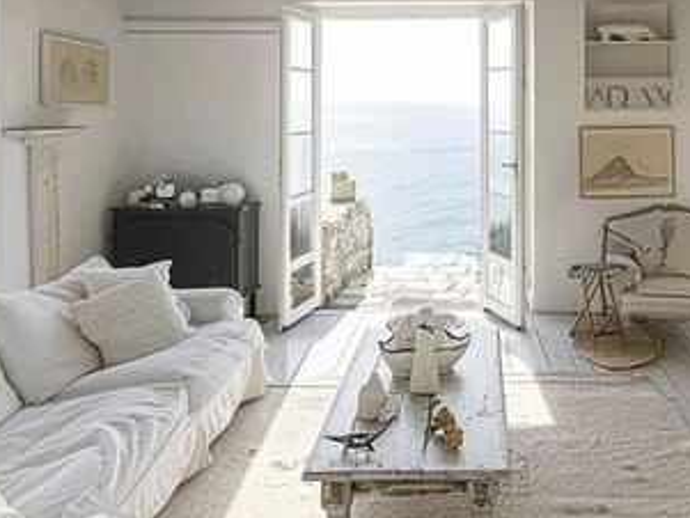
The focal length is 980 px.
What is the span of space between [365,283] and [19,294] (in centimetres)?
520

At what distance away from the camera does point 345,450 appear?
3.04 metres

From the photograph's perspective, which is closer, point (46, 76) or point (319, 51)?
point (46, 76)

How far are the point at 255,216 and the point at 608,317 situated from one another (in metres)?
2.53

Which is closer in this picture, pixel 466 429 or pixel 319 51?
pixel 466 429

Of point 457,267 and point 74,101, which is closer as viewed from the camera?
point 74,101

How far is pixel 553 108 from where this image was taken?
22.1ft

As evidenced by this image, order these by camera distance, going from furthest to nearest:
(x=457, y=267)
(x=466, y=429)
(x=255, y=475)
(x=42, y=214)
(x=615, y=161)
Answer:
1. (x=457, y=267)
2. (x=615, y=161)
3. (x=42, y=214)
4. (x=255, y=475)
5. (x=466, y=429)

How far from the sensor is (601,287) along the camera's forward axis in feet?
20.8

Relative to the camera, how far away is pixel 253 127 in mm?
6977

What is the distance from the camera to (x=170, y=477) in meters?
3.63

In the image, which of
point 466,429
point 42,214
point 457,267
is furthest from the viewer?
point 457,267

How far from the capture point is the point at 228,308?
4.89m

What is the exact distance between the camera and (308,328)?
22.1 feet

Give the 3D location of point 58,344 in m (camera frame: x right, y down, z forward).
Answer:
(-1.09, 0.33, 3.96)

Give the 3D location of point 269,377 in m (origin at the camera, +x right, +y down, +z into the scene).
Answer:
(-0.40, 0.64, 5.43)

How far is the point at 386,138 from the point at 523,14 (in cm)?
1236

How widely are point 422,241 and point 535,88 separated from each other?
653cm

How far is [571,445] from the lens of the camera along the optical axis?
416cm

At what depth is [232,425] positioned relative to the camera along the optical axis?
15.1 feet

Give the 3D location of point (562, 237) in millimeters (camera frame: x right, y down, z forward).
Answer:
(1542, -154, 6846)

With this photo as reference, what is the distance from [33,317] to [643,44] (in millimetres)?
4544

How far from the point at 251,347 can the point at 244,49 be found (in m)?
2.89
